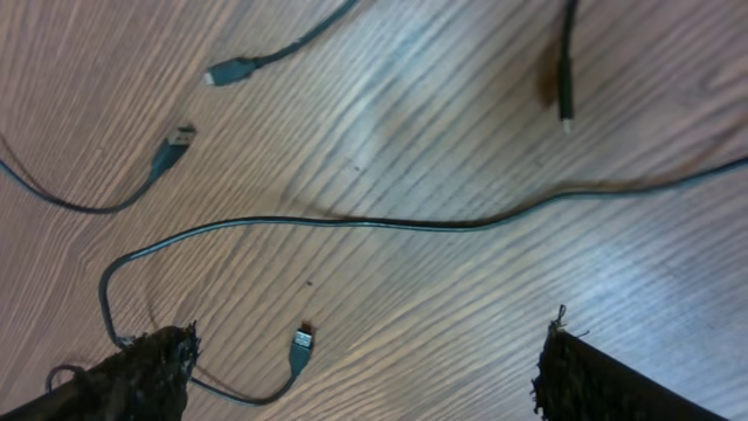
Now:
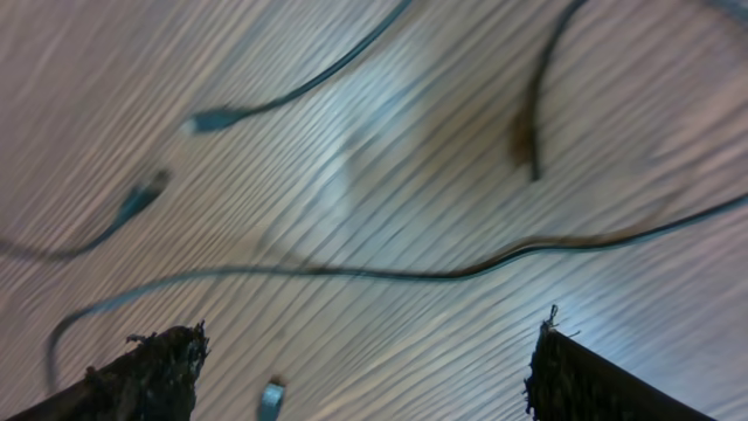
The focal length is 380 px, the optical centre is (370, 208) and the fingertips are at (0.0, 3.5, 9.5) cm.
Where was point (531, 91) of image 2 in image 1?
[566, 18]
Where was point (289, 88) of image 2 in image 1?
[304, 31]
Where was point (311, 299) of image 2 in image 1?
[337, 248]
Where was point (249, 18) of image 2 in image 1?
out of view
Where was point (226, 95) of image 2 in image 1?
[242, 44]
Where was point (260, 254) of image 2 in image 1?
[285, 204]
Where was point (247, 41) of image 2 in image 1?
out of view
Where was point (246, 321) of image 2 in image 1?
[276, 268]
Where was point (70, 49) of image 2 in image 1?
[94, 5]
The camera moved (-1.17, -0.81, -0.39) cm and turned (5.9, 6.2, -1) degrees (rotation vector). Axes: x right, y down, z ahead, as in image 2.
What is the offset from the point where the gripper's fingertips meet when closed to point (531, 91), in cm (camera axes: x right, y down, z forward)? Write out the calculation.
Same point in image 1: (566, 18)
Lens distortion: small
With the camera's turn undone = (566, 18) rotated by (-5.9, -6.2, 1) degrees = (512, 75)
Disparity in x = 512 − 531 = -19 px
Pixels from centre = 512 − 370 = 142 px
Depth = (focal length × move right − pixels from centre × move ahead) ÷ disparity = (380 × (-1.17) − 142 × (-0.39)) ÷ (-19) = (-444.6 − (-55.38)) ÷ (-19) = -389.22 ÷ (-19) = 20.5 cm
Right of the camera = (x − centre x) × depth ÷ focal length = (531 − 370) × 20.5 ÷ 380 = 8.7 cm
Down from the camera = (y − centre y) × depth ÷ focal length = (91 − 208) × 20.5 ÷ 380 = -6.3 cm
From the fingertips = (right, down, depth) − fingertips = (8.7, -6.3, 20.5) − (0.0, 3.5, 9.5) = (8.7, -9.8, 11.0) cm
If I closed now, would that point be between the fingertips? no
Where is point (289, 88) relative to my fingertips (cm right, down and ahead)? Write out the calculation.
Same point in image 1: (304, 31)
Lens distortion: small
With the camera's turn undone = (304, 31) rotated by (-5.9, -6.2, 1) degrees = (267, 72)
Disparity in x = 267 − 289 = -22 px
Pixels from centre = 267 − 370 = -103 px
Depth = (focal length × move right − pixels from centre × move ahead) ÷ disparity = (380 × (-1.17) − (-103) × (-0.39)) ÷ (-22) = (-444.6 − 40.17) ÷ (-22) = -484.77 ÷ (-22) = 22.0 cm
Right of the camera = (x − centre x) × depth ÷ focal length = (289 − 370) × 22.0 ÷ 380 = -4.7 cm
Down from the camera = (y − centre y) × depth ÷ focal length = (88 − 208) × 22.0 ÷ 380 = -6.9 cm
From the fingertips = (right, down, depth) − fingertips = (-4.7, -6.9, 22.0) − (0.0, 3.5, 9.5) = (-4.7, -10.4, 12.5) cm
If I closed now, would that point be between the fingertips? no
